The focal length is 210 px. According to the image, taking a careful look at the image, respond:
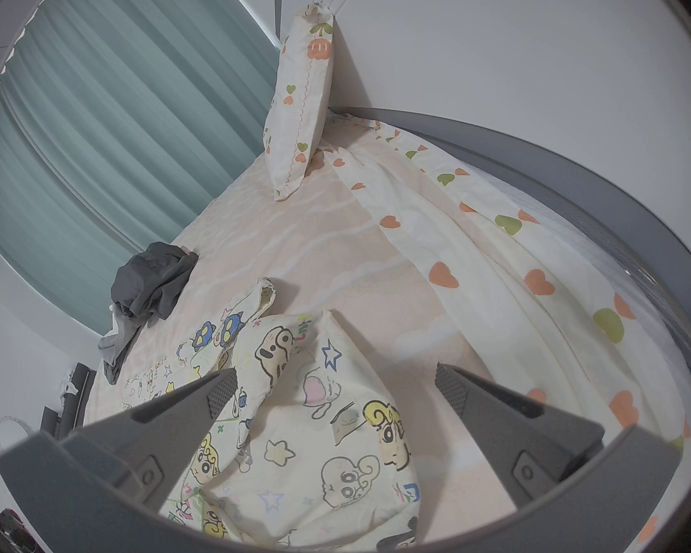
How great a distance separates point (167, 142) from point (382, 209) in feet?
4.894

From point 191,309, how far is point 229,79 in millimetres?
1374

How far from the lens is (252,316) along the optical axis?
0.665ft

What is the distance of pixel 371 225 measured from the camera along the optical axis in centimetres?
23.8

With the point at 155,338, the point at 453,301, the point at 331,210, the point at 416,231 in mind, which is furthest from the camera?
the point at 155,338

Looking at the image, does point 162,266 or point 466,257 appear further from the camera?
point 162,266

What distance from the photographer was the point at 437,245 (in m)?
0.173

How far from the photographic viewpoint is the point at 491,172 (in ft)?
0.696

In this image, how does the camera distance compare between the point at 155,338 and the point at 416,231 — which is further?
the point at 155,338

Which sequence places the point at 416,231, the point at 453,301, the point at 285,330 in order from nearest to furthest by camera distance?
the point at 453,301 < the point at 285,330 < the point at 416,231

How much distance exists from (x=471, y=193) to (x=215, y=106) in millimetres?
1458

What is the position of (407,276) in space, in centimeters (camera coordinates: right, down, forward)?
(4.9, 0.0, 16.8)

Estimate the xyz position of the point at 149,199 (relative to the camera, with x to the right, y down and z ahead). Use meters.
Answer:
(-1.339, -0.514, 1.058)

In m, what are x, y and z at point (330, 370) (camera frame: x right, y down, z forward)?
(-0.011, 0.072, 0.157)

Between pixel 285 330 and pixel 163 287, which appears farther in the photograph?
pixel 163 287

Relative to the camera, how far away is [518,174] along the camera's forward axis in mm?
179

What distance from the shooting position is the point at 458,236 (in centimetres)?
16.6

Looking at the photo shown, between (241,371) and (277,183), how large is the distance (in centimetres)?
40.9

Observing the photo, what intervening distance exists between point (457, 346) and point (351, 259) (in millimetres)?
126

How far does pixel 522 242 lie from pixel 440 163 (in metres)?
0.165

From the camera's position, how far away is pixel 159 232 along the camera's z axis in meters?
1.225

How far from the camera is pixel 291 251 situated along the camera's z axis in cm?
27.4

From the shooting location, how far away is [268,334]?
6.50 inches
